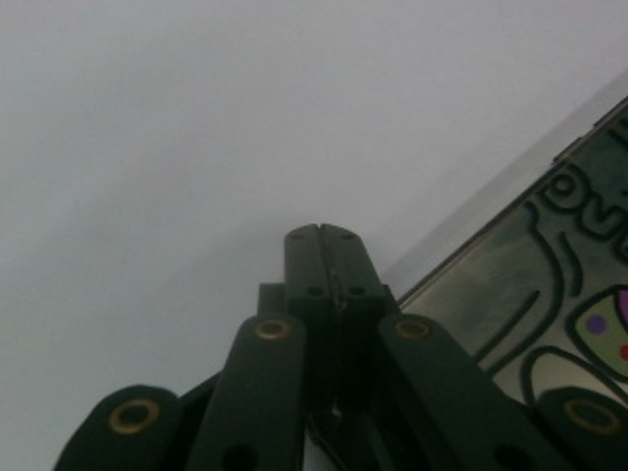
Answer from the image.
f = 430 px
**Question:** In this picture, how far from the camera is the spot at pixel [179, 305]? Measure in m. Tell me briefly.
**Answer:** The spot at pixel [179, 305] has a depth from the camera of 0.112 m.

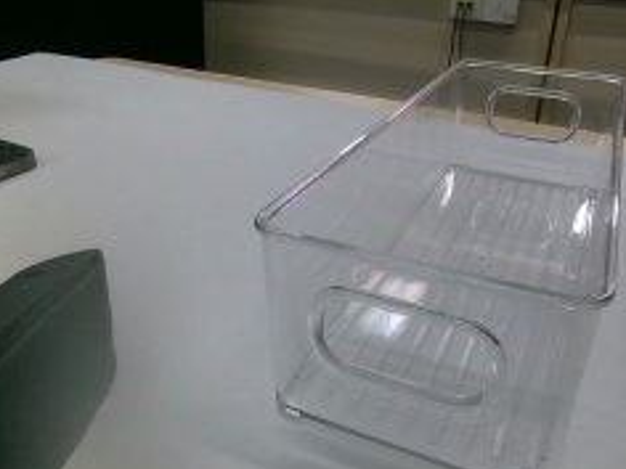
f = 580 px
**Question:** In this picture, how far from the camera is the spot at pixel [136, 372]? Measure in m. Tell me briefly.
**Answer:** The spot at pixel [136, 372] has a depth from the camera of 0.222 m.

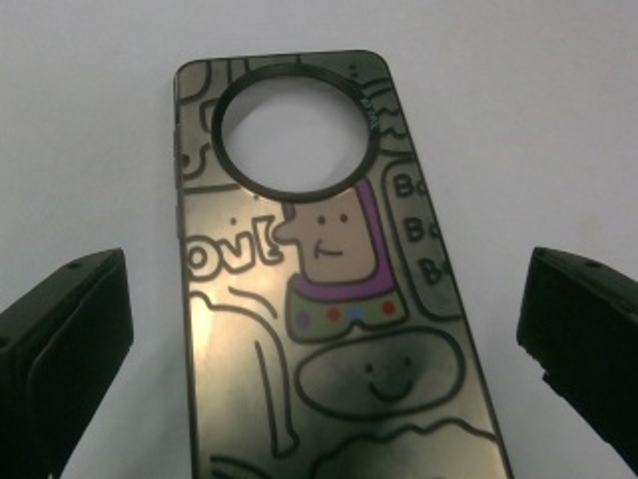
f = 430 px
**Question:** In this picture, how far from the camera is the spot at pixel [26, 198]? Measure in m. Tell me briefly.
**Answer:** The spot at pixel [26, 198] has a depth from the camera of 0.136 m.

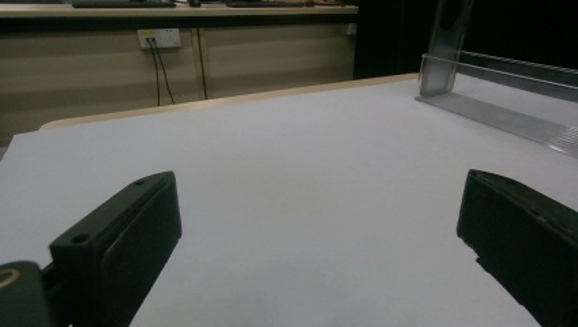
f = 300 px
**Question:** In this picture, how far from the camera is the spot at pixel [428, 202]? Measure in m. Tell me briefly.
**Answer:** The spot at pixel [428, 202] has a depth from the camera of 0.258 m.

